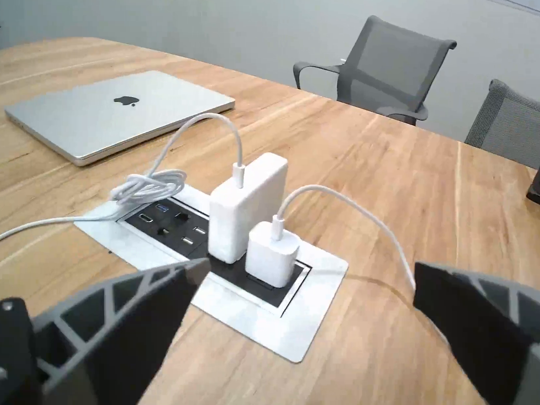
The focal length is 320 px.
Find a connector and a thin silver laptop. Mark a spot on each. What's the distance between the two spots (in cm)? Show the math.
Connector: at (269, 260), depth ≈ 26.6 cm
Thin silver laptop: at (91, 121), depth ≈ 42.0 cm
Offset across the image ≈ 31.0 cm
Depth offset = 42.0 - 26.6 = 15.4 cm
Total distance = sqrt(offset across the image^2 + depth offset^2) = sqrt(31.0^2 + 15.4^2) = 34.6 cm
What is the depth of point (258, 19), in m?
2.539
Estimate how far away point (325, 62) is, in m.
2.449
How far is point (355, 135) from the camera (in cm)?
61.5
